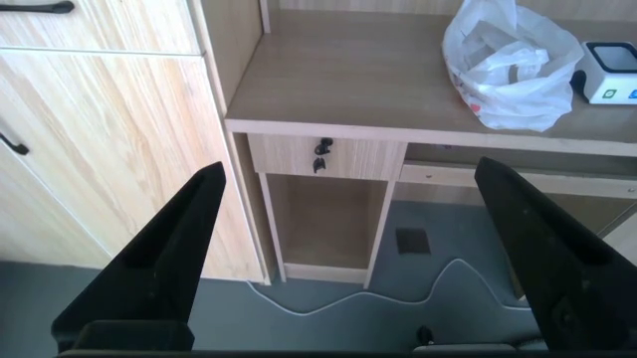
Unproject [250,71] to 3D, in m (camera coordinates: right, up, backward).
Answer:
(-0.135, 0.233, -0.657)

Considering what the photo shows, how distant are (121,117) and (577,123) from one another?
78.9 cm

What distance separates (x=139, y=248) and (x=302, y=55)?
678mm

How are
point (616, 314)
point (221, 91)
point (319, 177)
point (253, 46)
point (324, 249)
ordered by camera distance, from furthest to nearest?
point (319, 177)
point (324, 249)
point (253, 46)
point (221, 91)
point (616, 314)

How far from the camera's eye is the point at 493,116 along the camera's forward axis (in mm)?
537

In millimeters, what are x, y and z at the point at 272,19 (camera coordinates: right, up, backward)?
(-107, 395, -768)

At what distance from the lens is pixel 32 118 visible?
58.2 cm

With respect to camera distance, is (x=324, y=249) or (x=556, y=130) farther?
(x=324, y=249)

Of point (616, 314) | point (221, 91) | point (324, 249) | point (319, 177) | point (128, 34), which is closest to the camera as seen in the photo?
point (616, 314)

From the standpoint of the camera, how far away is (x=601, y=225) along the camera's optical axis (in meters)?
0.758

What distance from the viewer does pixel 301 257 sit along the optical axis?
101.3 centimetres

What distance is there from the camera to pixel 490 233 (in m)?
1.198

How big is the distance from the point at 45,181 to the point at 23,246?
0.398m

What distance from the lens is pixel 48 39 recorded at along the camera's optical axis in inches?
18.55

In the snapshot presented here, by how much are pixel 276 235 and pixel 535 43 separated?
2.323 ft

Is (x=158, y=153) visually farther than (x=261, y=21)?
No

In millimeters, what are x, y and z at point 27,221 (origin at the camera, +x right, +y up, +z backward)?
(-745, -87, -844)

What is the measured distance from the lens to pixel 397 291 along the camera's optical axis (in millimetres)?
1061

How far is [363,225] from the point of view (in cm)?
107.9

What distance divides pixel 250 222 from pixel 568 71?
0.683m

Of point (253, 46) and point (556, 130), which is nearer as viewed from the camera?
point (556, 130)

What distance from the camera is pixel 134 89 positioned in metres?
0.524

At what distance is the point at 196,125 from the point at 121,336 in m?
0.554
